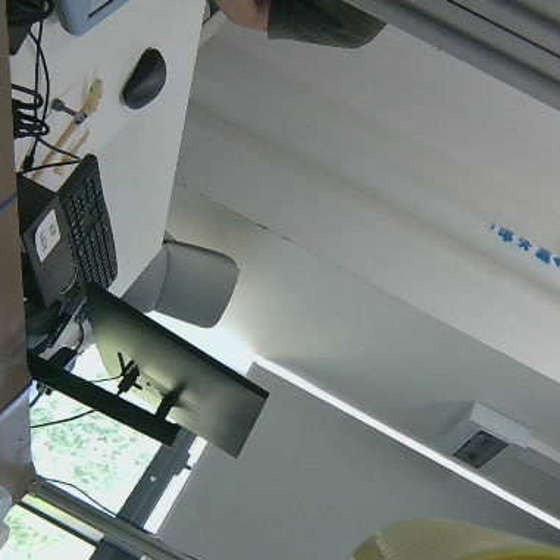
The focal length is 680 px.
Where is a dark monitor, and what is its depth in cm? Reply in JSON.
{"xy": [203, 396], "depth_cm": 113.3}
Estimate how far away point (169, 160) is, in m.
1.509
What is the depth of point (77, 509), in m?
1.321
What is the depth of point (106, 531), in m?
1.313
